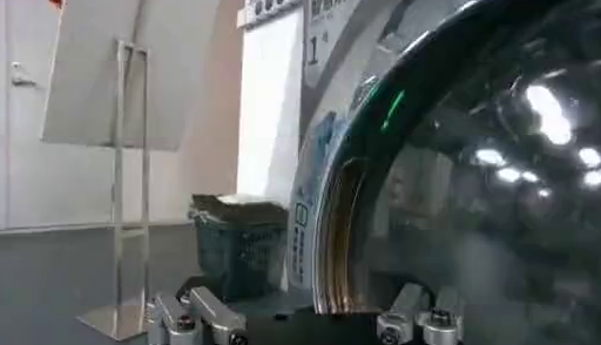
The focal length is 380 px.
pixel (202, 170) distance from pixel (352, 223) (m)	2.93
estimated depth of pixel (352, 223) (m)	0.42
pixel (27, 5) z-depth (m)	2.55
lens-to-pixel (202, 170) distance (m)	3.21
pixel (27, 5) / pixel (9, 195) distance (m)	1.32
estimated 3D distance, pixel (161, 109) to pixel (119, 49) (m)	0.28
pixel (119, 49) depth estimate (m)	1.29
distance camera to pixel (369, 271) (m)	0.45
